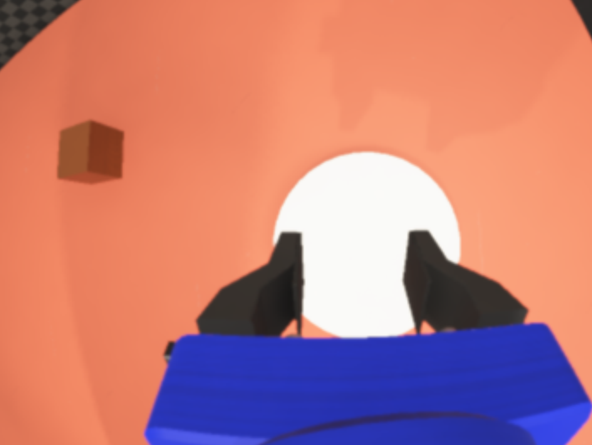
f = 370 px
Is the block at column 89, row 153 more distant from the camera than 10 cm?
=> yes
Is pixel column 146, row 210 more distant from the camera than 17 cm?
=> yes
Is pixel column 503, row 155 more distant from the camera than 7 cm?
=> yes
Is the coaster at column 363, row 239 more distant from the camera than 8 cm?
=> yes
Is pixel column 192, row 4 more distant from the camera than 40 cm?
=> no
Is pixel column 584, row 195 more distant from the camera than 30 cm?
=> no
